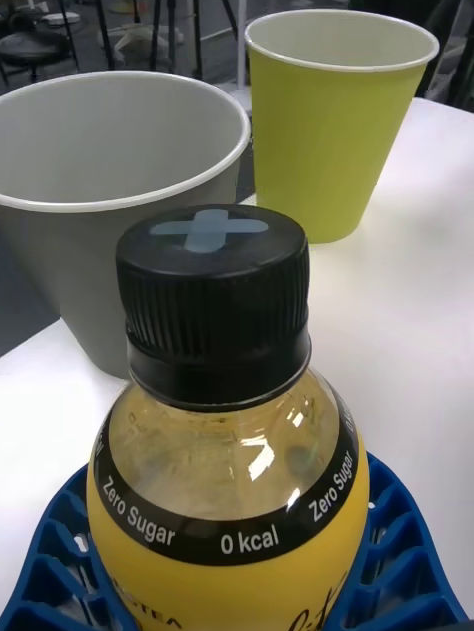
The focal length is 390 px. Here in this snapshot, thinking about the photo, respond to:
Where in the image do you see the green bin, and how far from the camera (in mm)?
[332, 133], 419 mm

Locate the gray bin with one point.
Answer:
(95, 194)

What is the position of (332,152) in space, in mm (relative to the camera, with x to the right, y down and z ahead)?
(107, -183, 439)

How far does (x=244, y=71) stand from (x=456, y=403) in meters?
2.955

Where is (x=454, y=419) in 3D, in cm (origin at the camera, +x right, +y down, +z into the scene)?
(21.3, 10.2, 38.4)

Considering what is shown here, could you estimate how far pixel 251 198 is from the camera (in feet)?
2.048

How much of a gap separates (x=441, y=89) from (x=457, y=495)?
2.003 m

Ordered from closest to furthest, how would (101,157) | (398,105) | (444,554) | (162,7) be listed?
(444,554) < (101,157) < (398,105) < (162,7)

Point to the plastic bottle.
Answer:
[221, 414]

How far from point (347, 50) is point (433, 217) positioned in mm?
265

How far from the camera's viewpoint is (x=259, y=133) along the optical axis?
1.573 feet

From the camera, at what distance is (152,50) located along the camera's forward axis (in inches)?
103.96

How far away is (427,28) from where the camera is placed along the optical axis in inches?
49.30

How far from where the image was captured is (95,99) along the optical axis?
0.353 meters

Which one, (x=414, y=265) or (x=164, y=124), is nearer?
(x=164, y=124)

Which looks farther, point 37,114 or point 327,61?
point 327,61

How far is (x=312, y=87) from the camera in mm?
383

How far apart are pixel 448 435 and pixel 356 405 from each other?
8.8 cm

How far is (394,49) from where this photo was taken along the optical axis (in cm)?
47.2

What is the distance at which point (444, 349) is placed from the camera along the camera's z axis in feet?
1.437
